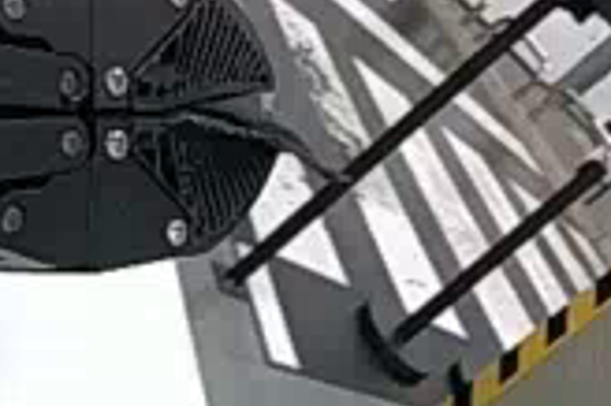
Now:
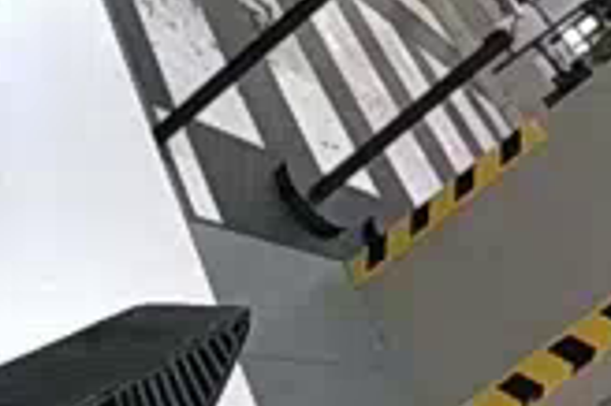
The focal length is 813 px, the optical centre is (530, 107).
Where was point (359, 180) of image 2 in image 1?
[445, 320]
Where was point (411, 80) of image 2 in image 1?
[501, 213]
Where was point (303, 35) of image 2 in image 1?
[392, 168]
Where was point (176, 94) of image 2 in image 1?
[260, 229]
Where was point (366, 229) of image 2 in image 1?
[452, 374]
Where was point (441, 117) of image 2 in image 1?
[532, 252]
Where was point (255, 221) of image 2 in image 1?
[334, 367]
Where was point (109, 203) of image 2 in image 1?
[110, 385]
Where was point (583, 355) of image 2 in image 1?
out of view
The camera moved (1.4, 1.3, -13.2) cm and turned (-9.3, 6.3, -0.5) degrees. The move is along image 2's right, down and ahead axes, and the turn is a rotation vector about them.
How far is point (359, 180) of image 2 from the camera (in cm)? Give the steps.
In image 1: (445, 320)
Lens distortion: small
With the camera's turn undone = (445, 320) rotated by (9.3, -6.3, 0.5) degrees = (356, 185)
Disparity in y = 185 − 180 = 5 px, too small to triangulate
Estimated depth ≈ 341.7 cm
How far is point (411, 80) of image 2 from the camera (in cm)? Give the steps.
In image 1: (501, 213)
Lens distortion: small
With the camera's turn undone = (501, 213) rotated by (9.3, -6.3, 0.5) degrees = (411, 80)
Disparity in x = 411 − 411 = 0 px, too small to triangulate
Estimated depth ≈ 546.1 cm
